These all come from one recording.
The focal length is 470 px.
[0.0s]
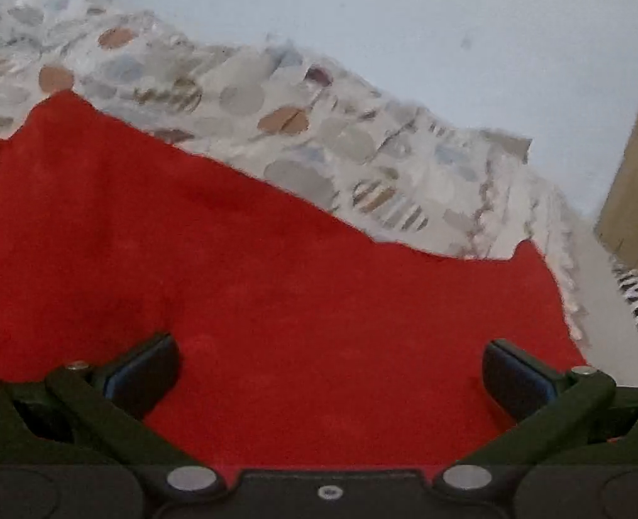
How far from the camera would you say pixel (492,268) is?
31.1 cm.
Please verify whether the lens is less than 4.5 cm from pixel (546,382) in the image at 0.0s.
No.
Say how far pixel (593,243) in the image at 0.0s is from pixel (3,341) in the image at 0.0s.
63.2 cm.
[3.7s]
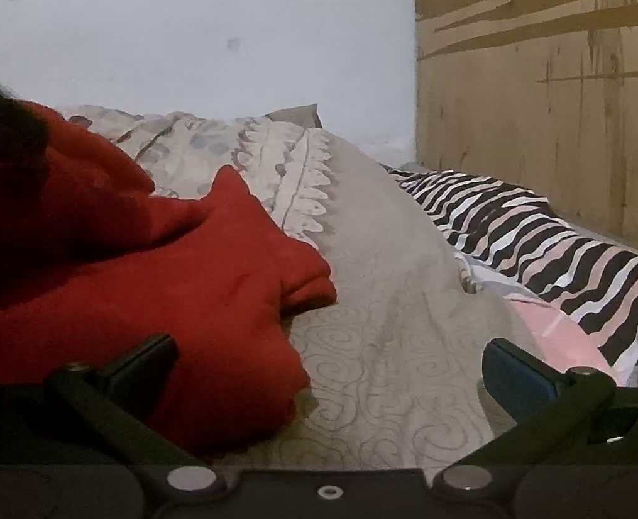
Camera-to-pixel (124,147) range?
60.1 cm.
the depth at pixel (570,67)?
69.3 cm.
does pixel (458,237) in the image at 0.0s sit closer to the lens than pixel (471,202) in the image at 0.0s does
Yes.
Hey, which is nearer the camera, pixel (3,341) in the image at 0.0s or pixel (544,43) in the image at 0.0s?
Pixel (3,341) in the image at 0.0s.
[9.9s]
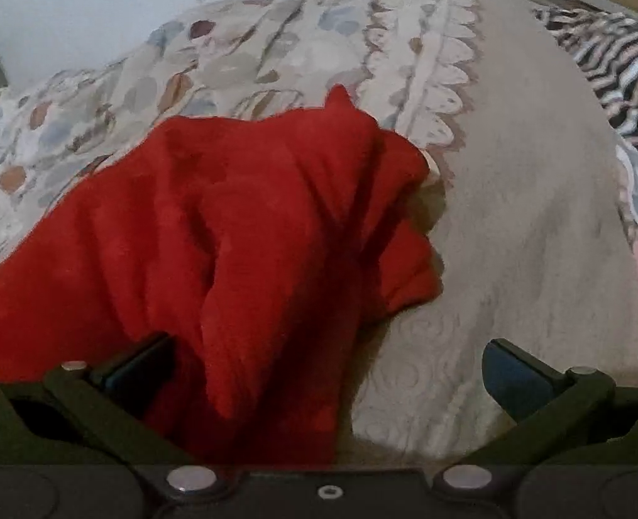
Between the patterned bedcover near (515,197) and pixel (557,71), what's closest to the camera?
The patterned bedcover near (515,197).
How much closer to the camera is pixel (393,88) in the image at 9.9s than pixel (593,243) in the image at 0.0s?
15.1 cm.
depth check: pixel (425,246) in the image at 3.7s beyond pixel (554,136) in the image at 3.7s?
No.
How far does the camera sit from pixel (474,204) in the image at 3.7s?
55.2 cm.
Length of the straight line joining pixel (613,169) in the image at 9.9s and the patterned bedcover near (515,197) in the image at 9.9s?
9.2 cm.
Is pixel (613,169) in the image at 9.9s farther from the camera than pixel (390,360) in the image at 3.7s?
Yes.
